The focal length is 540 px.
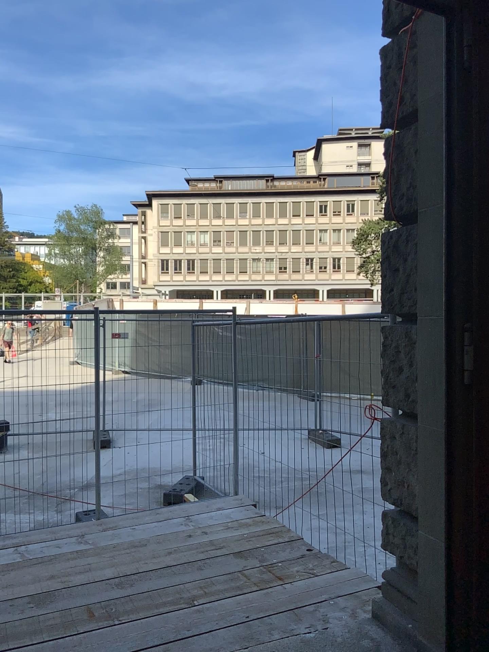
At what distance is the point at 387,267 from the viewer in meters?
2.88

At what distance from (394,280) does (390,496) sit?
1.15 metres

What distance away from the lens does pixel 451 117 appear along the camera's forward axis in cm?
213

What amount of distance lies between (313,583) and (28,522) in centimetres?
243

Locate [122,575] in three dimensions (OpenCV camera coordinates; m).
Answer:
(-0.77, 1.64, 3.45)

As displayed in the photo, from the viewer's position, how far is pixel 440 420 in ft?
6.97

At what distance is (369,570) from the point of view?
4.34 meters

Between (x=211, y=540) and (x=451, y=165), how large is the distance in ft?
10.2

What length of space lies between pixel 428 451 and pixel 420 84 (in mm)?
1672

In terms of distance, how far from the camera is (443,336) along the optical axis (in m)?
2.09

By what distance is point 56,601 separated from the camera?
3.14 m

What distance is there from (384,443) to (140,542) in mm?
2059

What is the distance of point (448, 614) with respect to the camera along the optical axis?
2150 millimetres

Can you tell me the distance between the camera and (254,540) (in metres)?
4.01

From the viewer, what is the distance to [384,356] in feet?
9.59

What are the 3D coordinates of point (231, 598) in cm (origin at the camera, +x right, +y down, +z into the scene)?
(-7, 164, 318)

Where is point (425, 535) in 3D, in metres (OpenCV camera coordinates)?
(0.81, 0.96, 2.41)
